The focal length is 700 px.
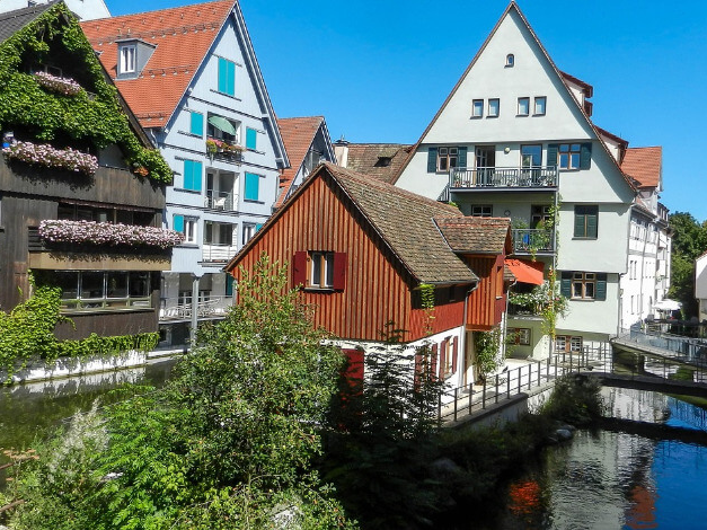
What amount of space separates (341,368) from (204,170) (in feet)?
80.2

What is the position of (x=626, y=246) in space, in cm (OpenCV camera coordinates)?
(1254, -86, 3155)

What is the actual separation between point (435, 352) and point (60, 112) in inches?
653

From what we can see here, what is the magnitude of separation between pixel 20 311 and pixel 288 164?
19606mm

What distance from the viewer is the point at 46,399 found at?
23401 millimetres

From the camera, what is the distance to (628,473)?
20255mm

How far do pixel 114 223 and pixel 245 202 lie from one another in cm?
1059

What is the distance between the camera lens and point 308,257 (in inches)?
836

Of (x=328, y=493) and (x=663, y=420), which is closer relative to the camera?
(x=328, y=493)

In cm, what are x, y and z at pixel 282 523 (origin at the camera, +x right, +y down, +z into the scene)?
(-105, 382, 1031)

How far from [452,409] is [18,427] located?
12.3m

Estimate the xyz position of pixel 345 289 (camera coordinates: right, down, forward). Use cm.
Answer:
(-23, 71, 2055)

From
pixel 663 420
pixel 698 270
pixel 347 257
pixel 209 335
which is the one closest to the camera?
pixel 209 335

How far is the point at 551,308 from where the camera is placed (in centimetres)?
3190

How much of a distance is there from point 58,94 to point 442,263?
51.8 ft

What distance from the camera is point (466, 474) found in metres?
16.4

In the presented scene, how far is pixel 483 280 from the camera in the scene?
959 inches

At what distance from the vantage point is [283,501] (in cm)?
1012

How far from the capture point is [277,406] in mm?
10332

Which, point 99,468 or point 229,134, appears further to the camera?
point 229,134

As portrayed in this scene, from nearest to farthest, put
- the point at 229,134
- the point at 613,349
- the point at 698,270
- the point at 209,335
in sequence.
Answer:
the point at 209,335, the point at 613,349, the point at 229,134, the point at 698,270

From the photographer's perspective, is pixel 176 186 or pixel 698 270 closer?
pixel 176 186

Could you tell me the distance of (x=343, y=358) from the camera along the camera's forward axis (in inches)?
509
